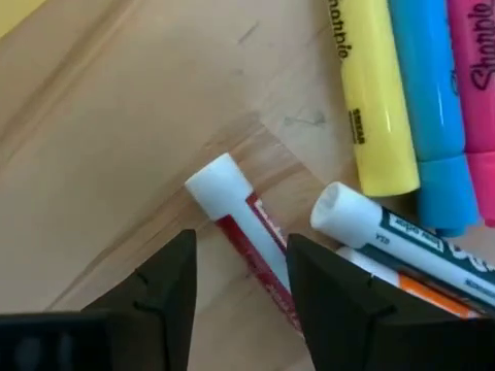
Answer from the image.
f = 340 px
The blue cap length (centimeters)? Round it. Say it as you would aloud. three centimetres
